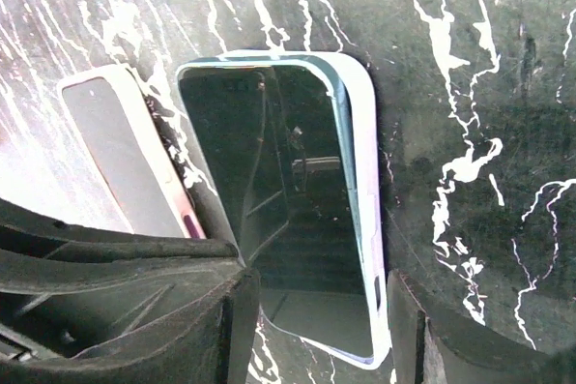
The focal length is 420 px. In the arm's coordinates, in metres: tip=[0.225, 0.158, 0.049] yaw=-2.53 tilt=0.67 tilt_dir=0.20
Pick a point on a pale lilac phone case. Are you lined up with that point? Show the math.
Pale lilac phone case: at (373, 242)
Where the gripper would land, going straight down: (356, 245)
Error right in the image ≈ 0.003 m
Error up in the image ≈ -0.001 m
Image right, in the arm's axes = (cos(yaw), sin(yaw)) = (cos(-2.53), sin(-2.53)) = (-0.819, -0.574)
Image up, in the arm's axes = (-sin(yaw), cos(yaw)) = (0.574, -0.819)
Move = error right × image right + error up × image up = 0.003 × (-0.819, -0.574) + (-0.001) × (0.574, -0.819) = (-0.003, -0.001) m
Target = tip + move = (0.225, 0.158) + (-0.003, -0.001) = (0.222, 0.157) m
Length of the move = √((-0.003)² + (-0.001)²) = 0.003 m
Lined up (within 0.02 m)? 0.003 < 0.02, so yes
